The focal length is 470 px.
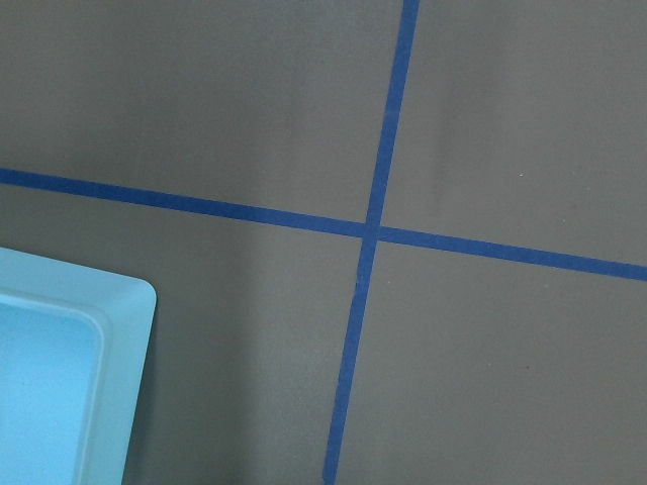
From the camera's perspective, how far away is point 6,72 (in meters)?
0.301

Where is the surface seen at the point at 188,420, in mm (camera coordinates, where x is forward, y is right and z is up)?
(334, -97, -129)

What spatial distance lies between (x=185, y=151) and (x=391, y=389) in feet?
0.717

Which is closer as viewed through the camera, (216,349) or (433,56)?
(433,56)

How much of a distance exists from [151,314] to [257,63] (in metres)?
0.182

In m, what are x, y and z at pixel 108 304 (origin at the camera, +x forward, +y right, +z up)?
(0.245, -0.113, -0.034)

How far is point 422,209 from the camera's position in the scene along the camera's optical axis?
0.317 meters

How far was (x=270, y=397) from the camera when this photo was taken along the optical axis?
1.091 ft

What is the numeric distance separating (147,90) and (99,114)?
35 millimetres

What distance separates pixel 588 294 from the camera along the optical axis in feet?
1.070

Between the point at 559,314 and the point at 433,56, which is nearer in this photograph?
the point at 433,56

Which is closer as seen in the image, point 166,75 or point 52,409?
point 166,75

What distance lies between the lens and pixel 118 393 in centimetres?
27.0

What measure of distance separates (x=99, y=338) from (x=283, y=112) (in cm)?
17.6

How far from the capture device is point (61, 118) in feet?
1.003

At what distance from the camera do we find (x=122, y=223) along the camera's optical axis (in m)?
0.315

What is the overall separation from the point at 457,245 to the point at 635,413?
18.4 cm

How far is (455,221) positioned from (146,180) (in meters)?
0.210

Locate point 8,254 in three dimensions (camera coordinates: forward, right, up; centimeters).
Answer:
(30.4, -20.6, -0.9)

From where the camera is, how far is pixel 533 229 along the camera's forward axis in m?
0.320

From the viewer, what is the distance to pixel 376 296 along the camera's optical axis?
324 mm
